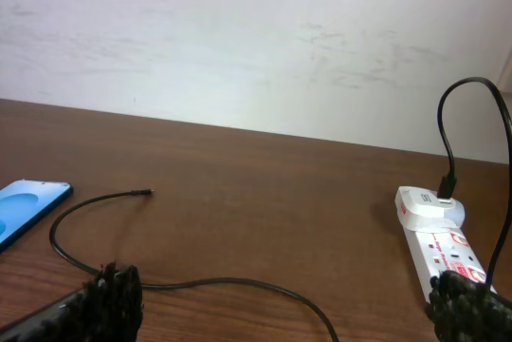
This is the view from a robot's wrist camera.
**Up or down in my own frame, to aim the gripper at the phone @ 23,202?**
Down.

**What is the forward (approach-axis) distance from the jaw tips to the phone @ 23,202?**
23.3 cm.

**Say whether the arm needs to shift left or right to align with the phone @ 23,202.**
Left.

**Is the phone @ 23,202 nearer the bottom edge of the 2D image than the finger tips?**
No.

